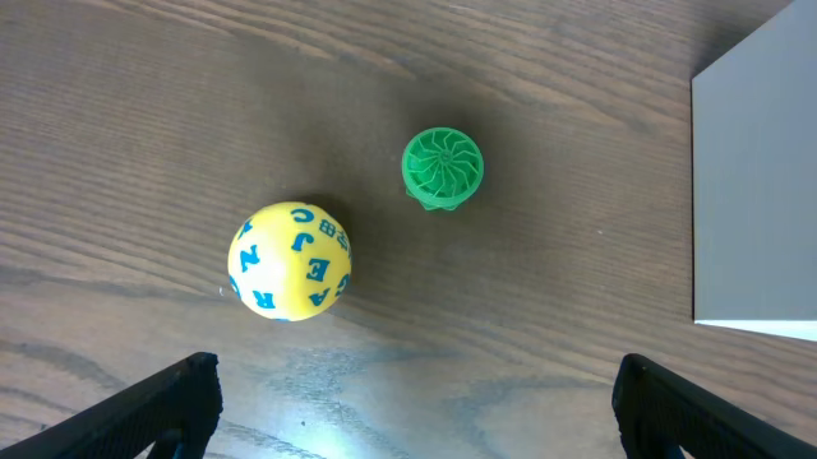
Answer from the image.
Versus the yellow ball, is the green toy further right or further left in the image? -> Right.
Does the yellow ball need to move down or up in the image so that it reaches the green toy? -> Up.
